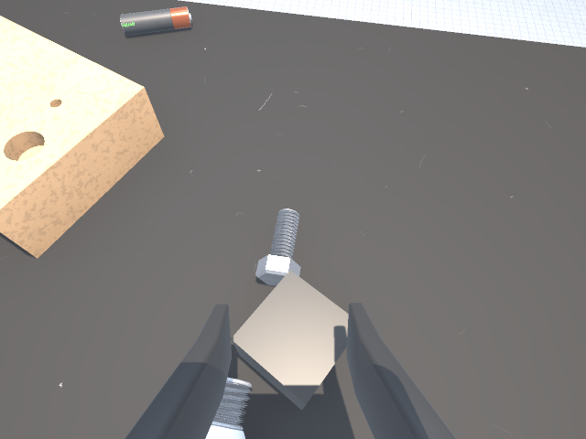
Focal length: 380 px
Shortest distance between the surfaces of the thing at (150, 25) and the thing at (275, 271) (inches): 7.3
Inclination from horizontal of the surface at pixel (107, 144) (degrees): 90
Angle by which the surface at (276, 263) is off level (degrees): 0
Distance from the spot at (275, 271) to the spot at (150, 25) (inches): 8.8
